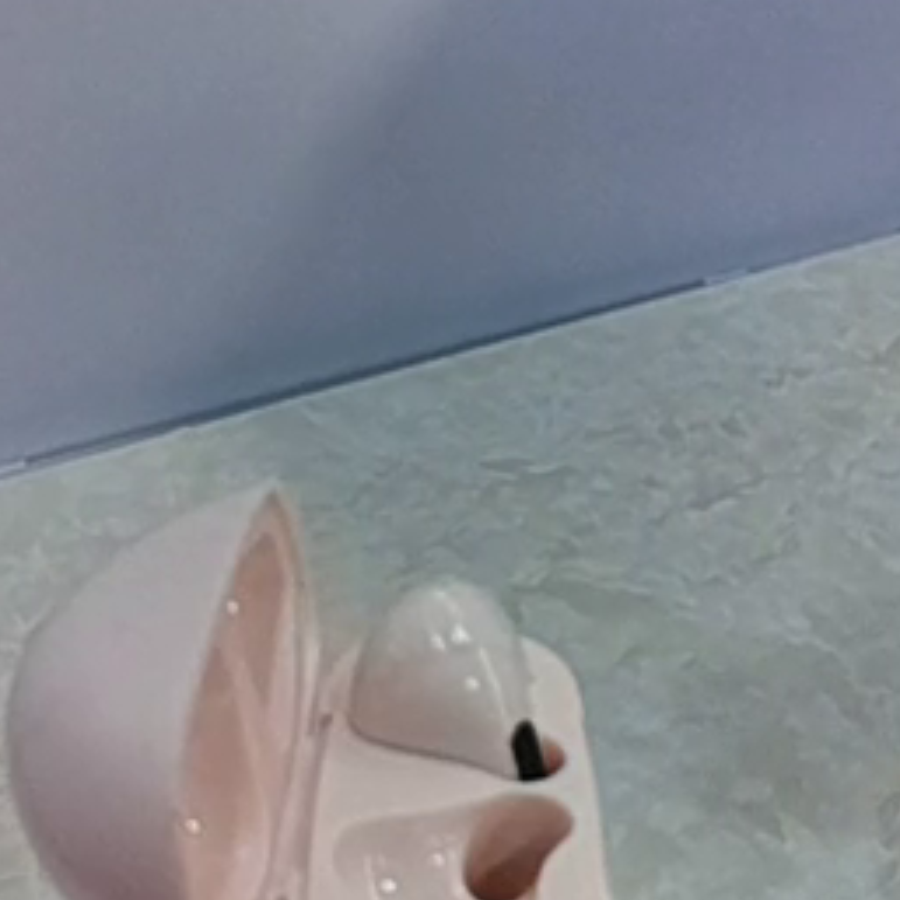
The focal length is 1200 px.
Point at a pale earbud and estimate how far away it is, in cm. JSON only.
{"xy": [439, 684], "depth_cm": 8.5}
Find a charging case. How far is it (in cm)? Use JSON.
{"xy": [208, 807], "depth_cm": 6.9}
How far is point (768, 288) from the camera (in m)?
0.805
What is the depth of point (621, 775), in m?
0.430
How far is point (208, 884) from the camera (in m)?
0.067
